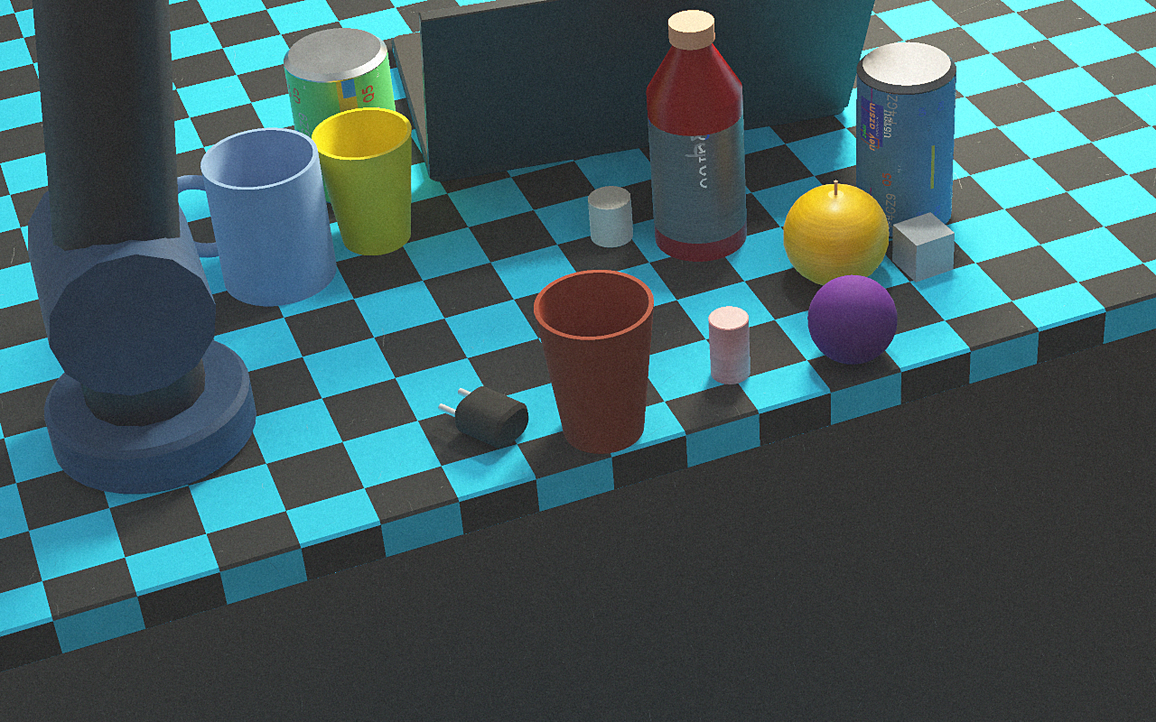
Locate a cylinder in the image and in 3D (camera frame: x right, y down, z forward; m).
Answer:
(610,217), at (0.023, -0.099, 1.528)

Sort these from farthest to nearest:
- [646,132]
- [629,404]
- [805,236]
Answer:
[646,132] → [805,236] → [629,404]

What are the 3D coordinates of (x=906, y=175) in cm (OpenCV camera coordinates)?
(22.1, -12.5, 149.0)

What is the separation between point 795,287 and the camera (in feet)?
4.89

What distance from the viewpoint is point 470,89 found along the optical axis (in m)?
1.53

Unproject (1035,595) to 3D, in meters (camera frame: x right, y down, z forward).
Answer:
(0.504, 0.258, 2.444)

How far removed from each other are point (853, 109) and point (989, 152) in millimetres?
117

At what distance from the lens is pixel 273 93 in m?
1.75

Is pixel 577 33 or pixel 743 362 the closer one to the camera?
pixel 743 362

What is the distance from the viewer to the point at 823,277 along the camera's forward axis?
4.794ft

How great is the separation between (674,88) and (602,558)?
116.3 centimetres

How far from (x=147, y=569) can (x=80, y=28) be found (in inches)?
12.63

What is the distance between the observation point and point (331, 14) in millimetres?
1852

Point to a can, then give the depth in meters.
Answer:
(906, 130), 1.469 meters

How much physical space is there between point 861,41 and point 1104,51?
0.24 m

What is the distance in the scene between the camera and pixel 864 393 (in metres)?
1.41

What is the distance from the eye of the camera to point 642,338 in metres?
1.32

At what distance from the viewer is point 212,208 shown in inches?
58.64

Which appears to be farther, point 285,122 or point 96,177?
point 285,122
